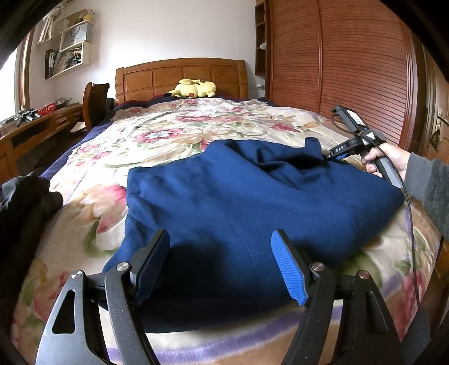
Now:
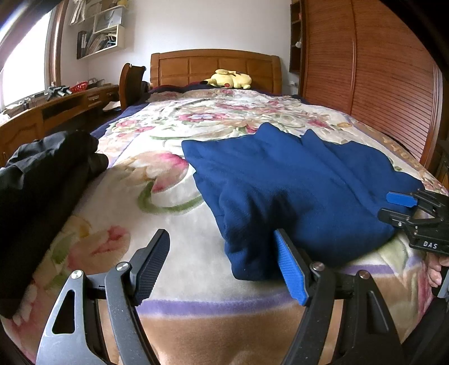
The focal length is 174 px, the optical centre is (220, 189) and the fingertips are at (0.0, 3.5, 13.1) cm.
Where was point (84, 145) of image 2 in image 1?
[33, 190]
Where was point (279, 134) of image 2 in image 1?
[226, 151]
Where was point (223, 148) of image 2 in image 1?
[166, 174]
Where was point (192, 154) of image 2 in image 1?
[132, 187]
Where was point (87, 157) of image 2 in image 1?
[40, 198]
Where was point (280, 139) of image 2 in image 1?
[226, 156]
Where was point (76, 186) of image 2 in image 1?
[33, 229]
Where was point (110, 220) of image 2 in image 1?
[60, 265]
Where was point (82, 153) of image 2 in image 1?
[33, 198]
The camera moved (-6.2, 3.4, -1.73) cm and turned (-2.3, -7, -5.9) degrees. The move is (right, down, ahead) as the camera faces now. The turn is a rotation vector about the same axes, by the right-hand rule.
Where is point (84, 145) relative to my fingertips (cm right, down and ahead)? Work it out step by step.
Same point in image 1: (33, 190)
Lens distortion: too large to triangulate
Depth by eye ≈ 21.1 cm
Right of the camera ≈ -22.1 cm
Down from the camera ≈ -7.1 cm
Offset = (right, down, depth) − fingertips = (-22.1, -7.1, 21.1) − (0.0, 3.5, 13.1) = (-22.1, -10.6, 8.0) cm
If I closed now, would that point be between the fingertips? no
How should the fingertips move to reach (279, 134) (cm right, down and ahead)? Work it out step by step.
Same point in image 1: (226, 151)
Lens distortion: too large to triangulate
Depth by eye ≈ 31.3 cm
Right of the camera ≈ 11.6 cm
Down from the camera ≈ -10.6 cm
Offset = (right, down, depth) − fingertips = (11.6, -10.6, 31.3) − (0.0, 3.5, 13.1) = (11.6, -14.1, 18.2) cm
If I closed now, would that point be between the fingertips? no
